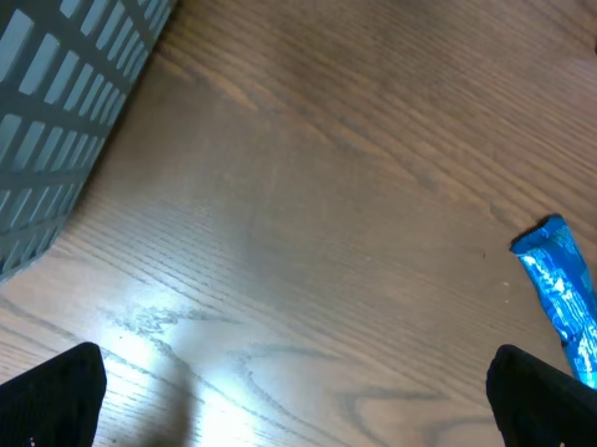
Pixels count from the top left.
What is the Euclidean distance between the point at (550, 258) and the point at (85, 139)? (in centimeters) Close to 41.5 cm.
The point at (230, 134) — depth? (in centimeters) That's 35.8 cm.
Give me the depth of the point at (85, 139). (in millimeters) The point at (85, 139) sits about 263 mm away.
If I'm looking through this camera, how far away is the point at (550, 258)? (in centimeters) The depth is 39.1 cm.
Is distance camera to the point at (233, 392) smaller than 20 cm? no
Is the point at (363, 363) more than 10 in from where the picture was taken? yes
